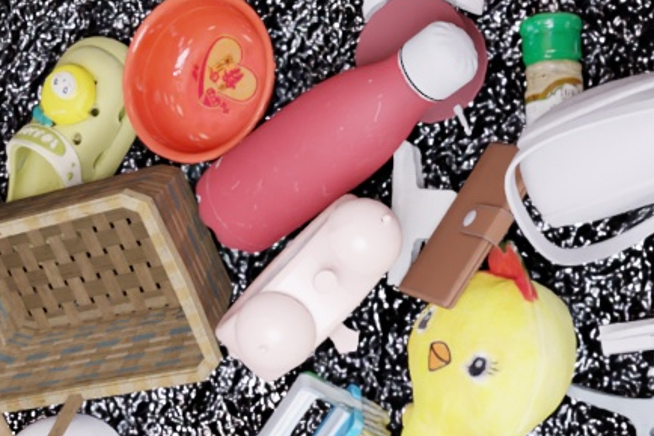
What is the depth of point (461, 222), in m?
0.904
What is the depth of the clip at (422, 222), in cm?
96.2
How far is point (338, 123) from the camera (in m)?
0.899
